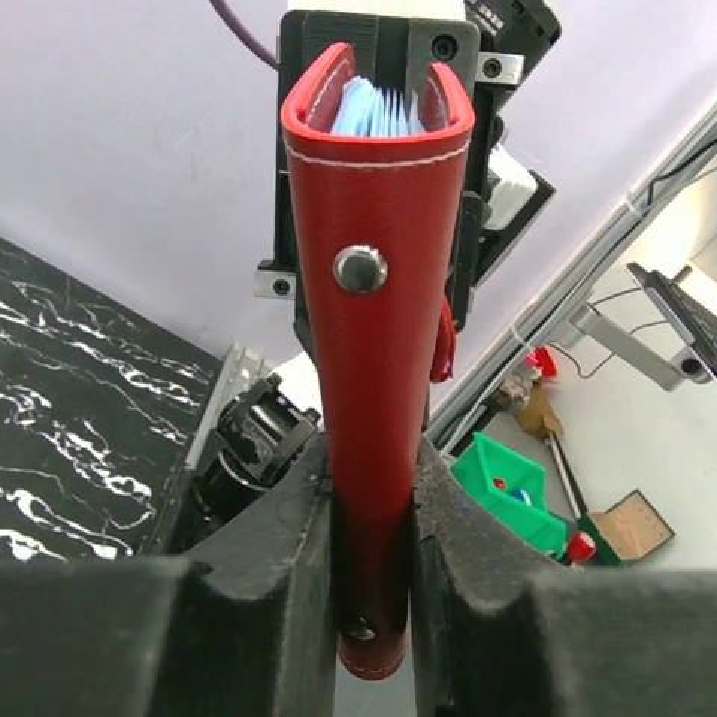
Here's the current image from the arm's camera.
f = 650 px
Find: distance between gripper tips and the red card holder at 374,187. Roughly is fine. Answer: approx 0.08 metres
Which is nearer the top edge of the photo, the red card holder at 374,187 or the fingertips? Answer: the red card holder at 374,187
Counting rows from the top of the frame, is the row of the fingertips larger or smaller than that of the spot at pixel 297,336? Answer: larger
